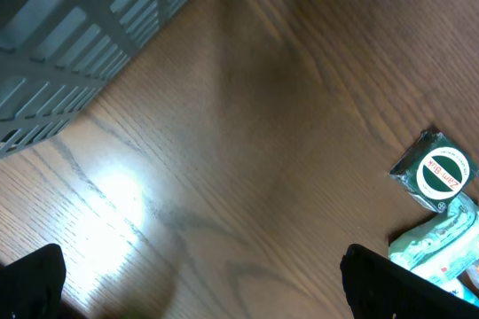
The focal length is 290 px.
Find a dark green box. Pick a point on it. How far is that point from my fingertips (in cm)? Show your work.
Where the fingertips would meet: pixel (197, 262), depth: about 9.5 cm
Dark green box: pixel (434, 169), depth: about 29.6 cm
Ahead = object depth - fingertip depth = 29.6 - 9.5 = 20.1 cm
Right of the fingertips: about 24.3 cm
Down from the fingertips: about -2.4 cm
Distance = sqrt(ahead^2 + right^2 + down^2) = sqrt(20.1^2 + 24.3^2 + (-2.4)^2) = 31.6 cm
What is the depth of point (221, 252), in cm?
32.5
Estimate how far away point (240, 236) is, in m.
0.323
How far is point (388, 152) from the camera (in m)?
0.317
